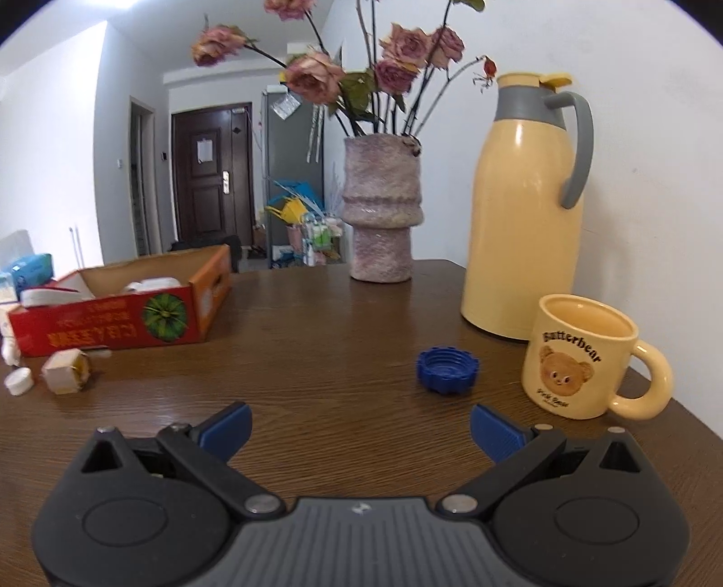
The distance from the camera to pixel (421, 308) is 460 mm.
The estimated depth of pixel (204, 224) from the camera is 4293 mm.
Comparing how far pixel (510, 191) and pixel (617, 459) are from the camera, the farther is pixel (510, 191).
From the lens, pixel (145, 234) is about 3296 mm away.
